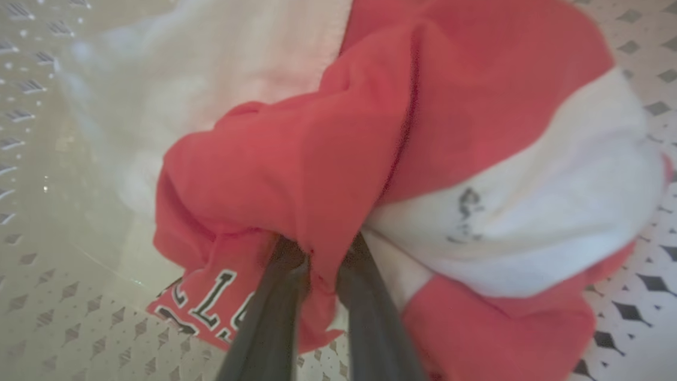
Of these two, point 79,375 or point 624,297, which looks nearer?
point 624,297

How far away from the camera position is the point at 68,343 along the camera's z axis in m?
0.132

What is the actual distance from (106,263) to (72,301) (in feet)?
0.072

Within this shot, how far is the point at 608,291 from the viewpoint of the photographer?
0.111 metres

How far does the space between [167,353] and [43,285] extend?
0.235 ft

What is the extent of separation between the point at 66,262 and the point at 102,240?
17mm

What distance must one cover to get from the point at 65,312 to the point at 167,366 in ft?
0.193

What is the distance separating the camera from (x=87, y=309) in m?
0.145

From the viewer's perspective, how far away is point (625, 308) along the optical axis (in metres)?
0.105

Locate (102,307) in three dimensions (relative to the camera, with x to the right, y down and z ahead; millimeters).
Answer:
(-126, 62, 151)

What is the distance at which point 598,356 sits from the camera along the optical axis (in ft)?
0.345

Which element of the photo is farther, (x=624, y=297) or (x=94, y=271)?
(x=94, y=271)

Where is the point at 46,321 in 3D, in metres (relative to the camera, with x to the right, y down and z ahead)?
(-0.135, 0.061, 0.128)

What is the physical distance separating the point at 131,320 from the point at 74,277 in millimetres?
38

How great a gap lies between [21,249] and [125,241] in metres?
0.042

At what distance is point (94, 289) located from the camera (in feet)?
0.487

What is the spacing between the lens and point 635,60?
10.6 centimetres

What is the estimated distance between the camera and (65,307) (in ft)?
0.450

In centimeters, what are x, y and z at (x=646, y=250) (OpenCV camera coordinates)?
(11.5, 2.2, 10.8)

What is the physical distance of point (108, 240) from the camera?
5.87 inches
